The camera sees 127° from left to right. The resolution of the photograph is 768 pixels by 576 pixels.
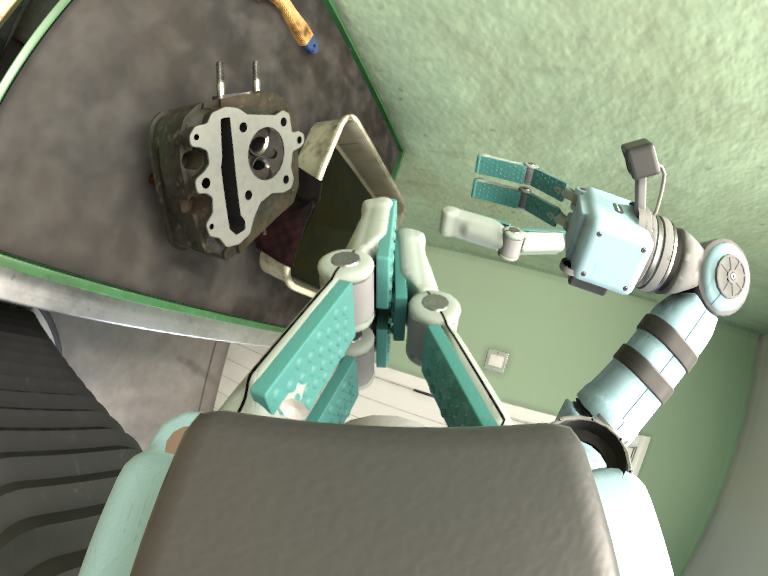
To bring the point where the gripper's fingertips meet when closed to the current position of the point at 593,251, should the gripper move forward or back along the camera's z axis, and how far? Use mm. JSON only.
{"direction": "forward", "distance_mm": 80}

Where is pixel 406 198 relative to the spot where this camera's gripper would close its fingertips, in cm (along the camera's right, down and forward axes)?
(6.7, -27.1, 92.6)

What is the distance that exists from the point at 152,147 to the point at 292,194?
15.0 centimetres

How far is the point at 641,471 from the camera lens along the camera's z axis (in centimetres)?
101.6

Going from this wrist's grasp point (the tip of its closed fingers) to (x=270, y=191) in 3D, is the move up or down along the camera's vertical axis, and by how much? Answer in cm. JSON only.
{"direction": "up", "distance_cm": 7.8}

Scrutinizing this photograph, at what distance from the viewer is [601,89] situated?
1.249 feet

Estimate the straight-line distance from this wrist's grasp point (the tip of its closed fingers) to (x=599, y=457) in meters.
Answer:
0.227

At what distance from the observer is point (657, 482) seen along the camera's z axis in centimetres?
97.6

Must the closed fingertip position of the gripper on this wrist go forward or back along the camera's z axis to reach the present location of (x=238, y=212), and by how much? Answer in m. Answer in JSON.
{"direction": "forward", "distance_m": 0.132}

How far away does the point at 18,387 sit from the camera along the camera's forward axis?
0.286 meters

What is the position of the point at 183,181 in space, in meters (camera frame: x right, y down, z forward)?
(-0.145, -0.077, 0.215)

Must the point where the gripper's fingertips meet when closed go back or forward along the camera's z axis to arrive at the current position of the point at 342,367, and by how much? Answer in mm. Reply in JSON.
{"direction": "back", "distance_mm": 38}

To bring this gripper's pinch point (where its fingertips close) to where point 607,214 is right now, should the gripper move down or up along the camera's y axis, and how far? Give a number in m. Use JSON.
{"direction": "up", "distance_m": 0.045}

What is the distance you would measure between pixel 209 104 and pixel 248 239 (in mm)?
124

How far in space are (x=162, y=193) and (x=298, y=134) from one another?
0.138 m

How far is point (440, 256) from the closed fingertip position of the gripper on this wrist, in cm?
136.7

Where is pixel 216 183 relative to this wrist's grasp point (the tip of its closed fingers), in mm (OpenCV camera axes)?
(-129, -70, 98)

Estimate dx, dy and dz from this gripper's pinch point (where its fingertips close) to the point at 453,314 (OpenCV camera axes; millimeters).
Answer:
(15, 15, -39)

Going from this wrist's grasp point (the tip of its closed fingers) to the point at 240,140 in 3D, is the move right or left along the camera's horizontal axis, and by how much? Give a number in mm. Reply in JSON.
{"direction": "left", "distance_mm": 116}

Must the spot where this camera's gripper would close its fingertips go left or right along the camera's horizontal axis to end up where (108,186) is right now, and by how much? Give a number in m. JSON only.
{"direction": "left", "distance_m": 0.230}
